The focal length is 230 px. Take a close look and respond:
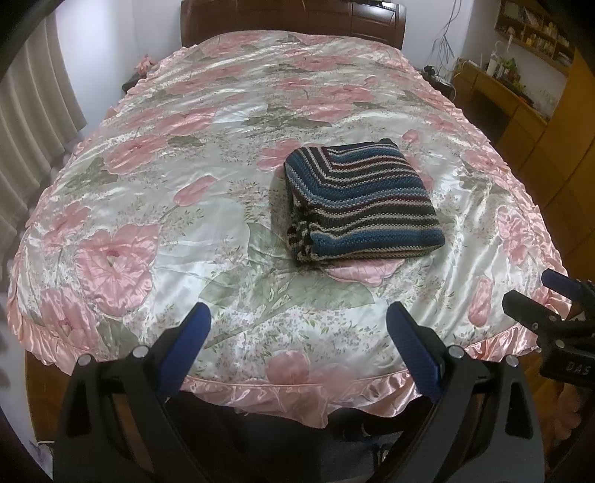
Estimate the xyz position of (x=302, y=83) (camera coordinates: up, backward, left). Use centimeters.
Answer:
(65.1, -75.9, -1.6)

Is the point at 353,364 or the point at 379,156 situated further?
the point at 379,156

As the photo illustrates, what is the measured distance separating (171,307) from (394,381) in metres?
0.340

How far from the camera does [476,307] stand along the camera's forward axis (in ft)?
0.984

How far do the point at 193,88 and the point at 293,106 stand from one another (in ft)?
1.543

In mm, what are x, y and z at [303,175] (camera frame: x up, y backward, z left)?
(110, -360, -8)

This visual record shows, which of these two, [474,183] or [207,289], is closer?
[207,289]

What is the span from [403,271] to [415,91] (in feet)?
3.100

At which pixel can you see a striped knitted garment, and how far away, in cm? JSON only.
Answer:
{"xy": [359, 202], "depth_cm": 35.0}

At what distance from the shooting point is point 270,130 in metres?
0.560

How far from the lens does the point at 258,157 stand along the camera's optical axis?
49.3 cm

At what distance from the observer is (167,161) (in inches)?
18.14

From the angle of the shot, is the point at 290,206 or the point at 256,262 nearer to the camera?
the point at 256,262

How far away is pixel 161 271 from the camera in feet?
1.019

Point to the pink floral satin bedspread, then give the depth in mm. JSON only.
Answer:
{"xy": [156, 193], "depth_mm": 398}

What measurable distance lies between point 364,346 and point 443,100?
1159 millimetres

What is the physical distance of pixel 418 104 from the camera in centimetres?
69.4

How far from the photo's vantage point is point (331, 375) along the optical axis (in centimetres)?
26.9

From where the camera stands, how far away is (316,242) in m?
0.302
